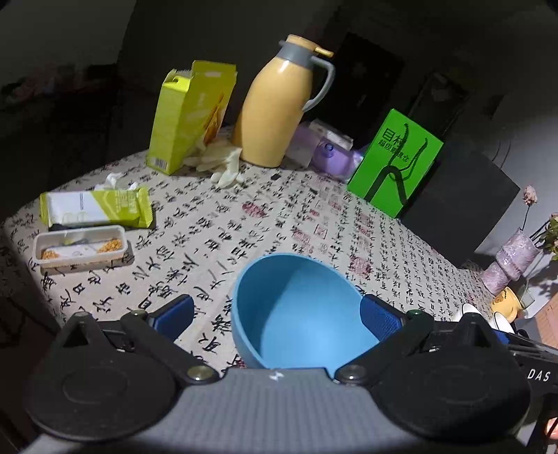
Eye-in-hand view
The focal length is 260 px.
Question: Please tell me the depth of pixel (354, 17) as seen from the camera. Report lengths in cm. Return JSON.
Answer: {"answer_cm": 270.8}

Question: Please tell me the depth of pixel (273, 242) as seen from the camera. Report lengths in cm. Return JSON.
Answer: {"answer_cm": 40.9}

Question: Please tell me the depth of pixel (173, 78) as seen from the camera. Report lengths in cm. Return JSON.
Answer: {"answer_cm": 34.6}

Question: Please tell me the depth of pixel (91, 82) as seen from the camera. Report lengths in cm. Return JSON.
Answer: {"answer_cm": 142.1}

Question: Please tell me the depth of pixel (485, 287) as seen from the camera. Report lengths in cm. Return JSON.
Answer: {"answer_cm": 71.0}

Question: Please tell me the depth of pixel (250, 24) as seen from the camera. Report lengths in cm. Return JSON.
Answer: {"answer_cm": 215.3}

